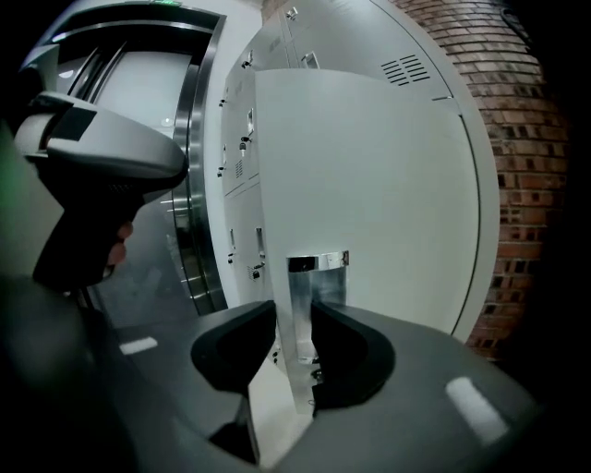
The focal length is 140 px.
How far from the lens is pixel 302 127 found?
266 millimetres

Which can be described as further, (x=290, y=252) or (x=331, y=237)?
(x=290, y=252)

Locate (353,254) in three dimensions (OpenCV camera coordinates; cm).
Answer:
(10.3, 3.6, 23.6)

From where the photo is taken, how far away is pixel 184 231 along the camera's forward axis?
70.2 cm

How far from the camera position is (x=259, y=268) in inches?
18.63

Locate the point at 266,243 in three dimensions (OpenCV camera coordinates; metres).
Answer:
(-0.093, 0.030, 0.439)

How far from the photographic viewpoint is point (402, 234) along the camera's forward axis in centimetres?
17.4

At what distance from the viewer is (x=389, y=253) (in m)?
0.192

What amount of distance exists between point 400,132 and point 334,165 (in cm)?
12.1

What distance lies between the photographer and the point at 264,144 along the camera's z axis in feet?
1.219

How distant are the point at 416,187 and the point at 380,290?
169mm

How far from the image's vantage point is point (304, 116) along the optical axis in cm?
25.7

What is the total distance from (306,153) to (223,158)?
0.570 m

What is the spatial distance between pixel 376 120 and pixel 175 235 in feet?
3.303

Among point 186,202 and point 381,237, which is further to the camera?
point 186,202

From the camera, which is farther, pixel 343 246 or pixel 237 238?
pixel 237 238

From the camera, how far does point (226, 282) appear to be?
70.3 cm

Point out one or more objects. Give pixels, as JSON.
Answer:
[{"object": "chrome handle plate", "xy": [319, 263]}]
